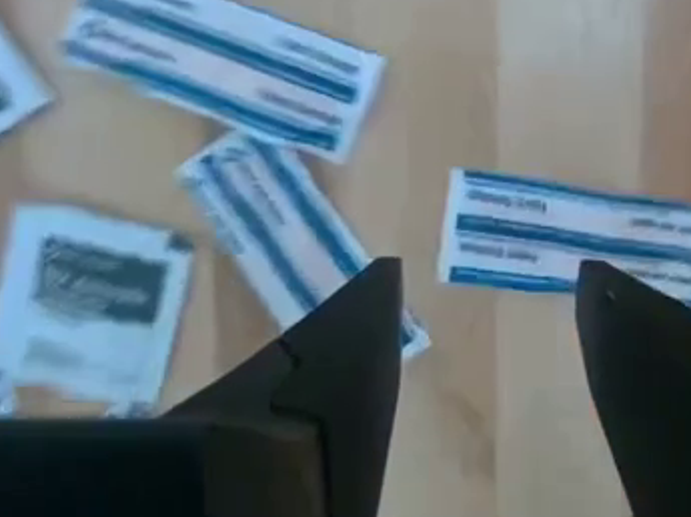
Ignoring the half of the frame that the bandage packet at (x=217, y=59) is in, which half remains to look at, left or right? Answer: right
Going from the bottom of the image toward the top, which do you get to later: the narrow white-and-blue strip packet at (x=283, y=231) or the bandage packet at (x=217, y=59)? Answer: the bandage packet
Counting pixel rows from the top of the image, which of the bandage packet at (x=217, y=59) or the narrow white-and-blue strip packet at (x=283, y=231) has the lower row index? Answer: the bandage packet
